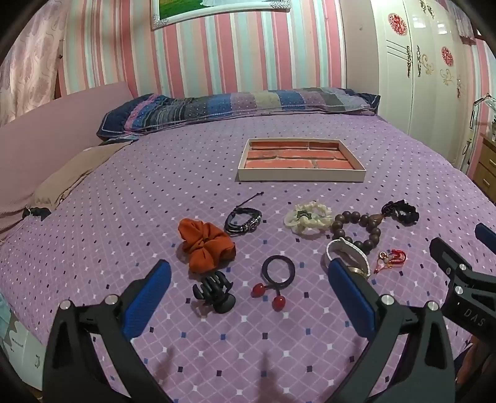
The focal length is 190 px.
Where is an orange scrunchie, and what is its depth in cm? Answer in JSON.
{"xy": [207, 245], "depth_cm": 25.6}
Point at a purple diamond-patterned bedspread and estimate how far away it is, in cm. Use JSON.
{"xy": [104, 238], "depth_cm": 33.0}
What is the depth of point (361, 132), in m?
0.792
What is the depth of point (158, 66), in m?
1.414
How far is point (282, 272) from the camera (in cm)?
25.5
